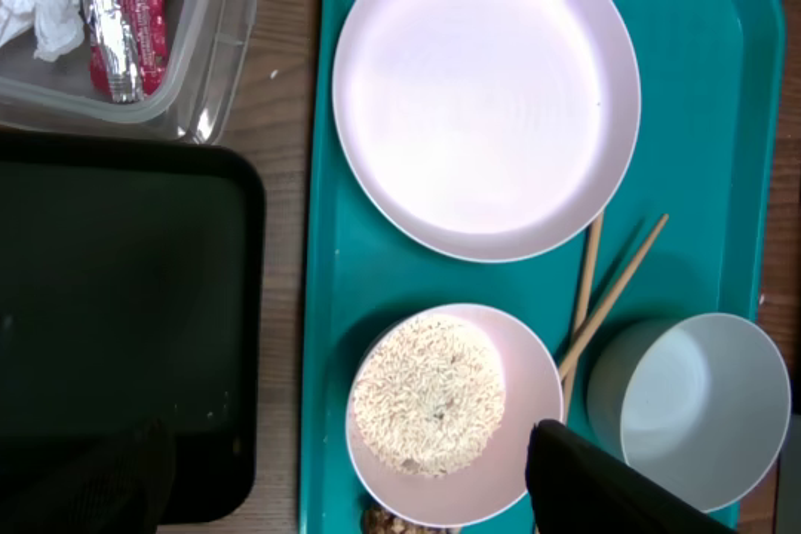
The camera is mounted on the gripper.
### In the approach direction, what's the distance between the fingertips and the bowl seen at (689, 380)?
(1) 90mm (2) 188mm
(2) 188mm

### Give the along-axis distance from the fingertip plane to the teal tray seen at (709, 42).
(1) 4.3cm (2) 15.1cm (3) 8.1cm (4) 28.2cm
(4) 28.2cm

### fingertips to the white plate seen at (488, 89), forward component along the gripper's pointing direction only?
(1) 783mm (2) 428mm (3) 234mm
(3) 234mm

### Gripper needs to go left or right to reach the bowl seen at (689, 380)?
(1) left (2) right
(2) right

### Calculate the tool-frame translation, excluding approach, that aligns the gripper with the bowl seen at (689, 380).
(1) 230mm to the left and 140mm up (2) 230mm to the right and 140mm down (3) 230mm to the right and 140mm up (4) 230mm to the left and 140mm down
(2) 230mm to the right and 140mm down

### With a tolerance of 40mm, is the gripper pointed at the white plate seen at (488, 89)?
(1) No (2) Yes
(1) No

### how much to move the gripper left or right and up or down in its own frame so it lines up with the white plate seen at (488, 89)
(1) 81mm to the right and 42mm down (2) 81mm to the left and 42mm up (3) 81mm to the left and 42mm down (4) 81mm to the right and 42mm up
(4) 81mm to the right and 42mm up

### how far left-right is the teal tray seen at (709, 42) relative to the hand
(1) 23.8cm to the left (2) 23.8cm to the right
(2) 23.8cm to the right

